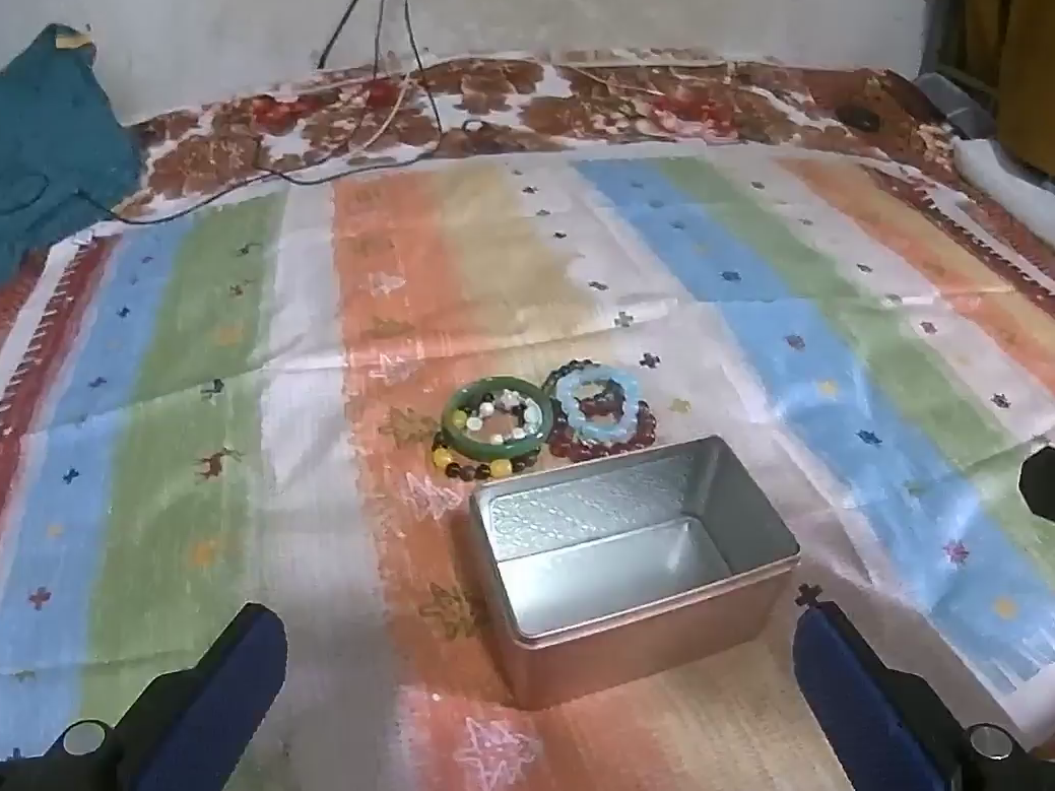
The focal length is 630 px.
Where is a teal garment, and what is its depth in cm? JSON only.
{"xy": [47, 177], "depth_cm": 64.2}
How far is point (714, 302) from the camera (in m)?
0.549
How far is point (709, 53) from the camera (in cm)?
106.0
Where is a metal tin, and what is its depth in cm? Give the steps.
Location: (621, 567)
Edges: (612, 457), (663, 669)
Size in pixels = √((663 − 612)² + (669 − 457)²) = 218 px
Actual size ≈ 11.2 cm
Depth = focal length × actual size / size in pixels = 630 × 11.2 / 218 = 32.4 cm
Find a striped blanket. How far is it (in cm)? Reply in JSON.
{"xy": [204, 430], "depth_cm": 40.8}
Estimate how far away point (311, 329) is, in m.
0.499
